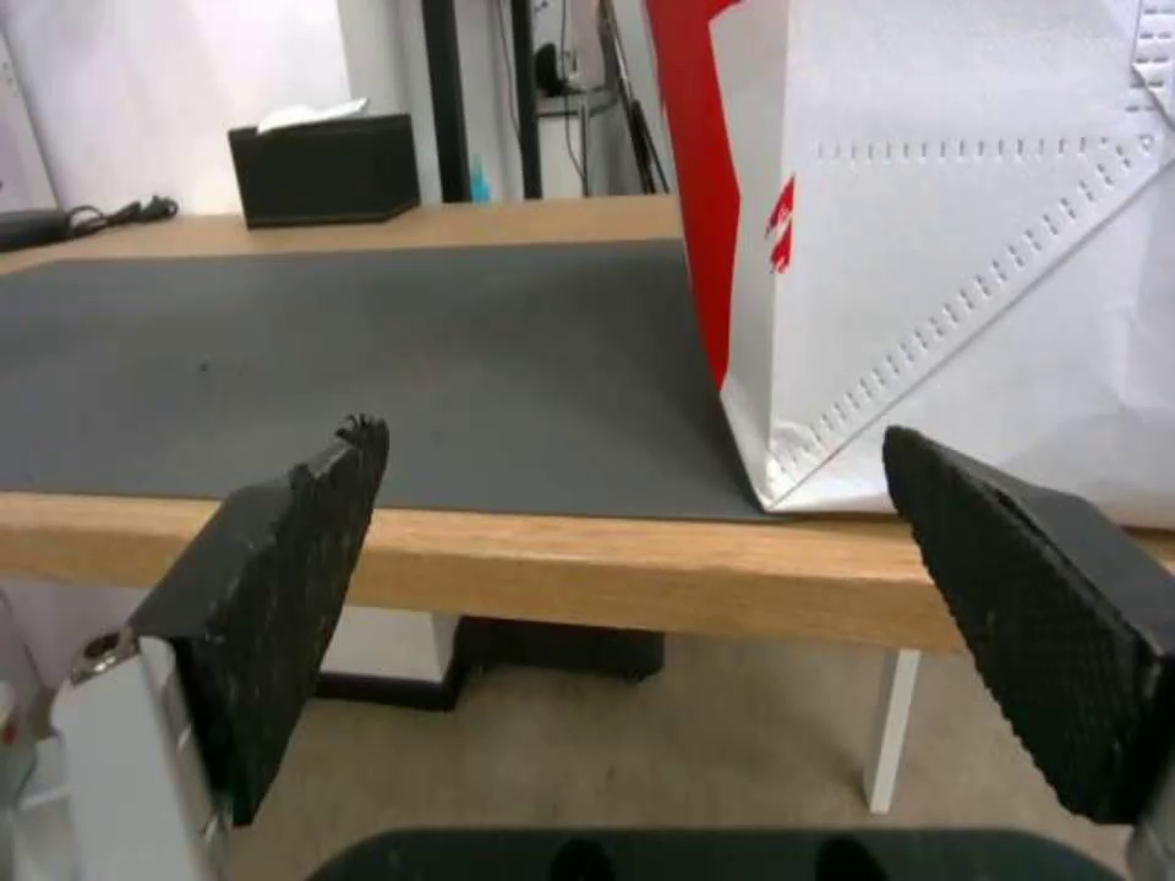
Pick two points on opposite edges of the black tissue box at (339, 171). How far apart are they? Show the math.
True size ≈ 22.7 cm
Endpoints: (237, 181), (415, 165)
Size in the image = √((415 − 237)² + (181 − 165)²) = 179 px
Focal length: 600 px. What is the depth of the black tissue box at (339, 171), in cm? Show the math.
Depth = focal length × true size ÷ size in the image = 600 × 22.7 ÷ 179 = 76.1 cm
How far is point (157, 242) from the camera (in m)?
0.764
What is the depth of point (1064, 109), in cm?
18.5
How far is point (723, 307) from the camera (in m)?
0.254
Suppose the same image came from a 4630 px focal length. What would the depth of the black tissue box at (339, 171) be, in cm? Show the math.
Depth = focal length × true size ÷ size in the image = 4630 × 22.7 ÷ 179 = 587.2 cm
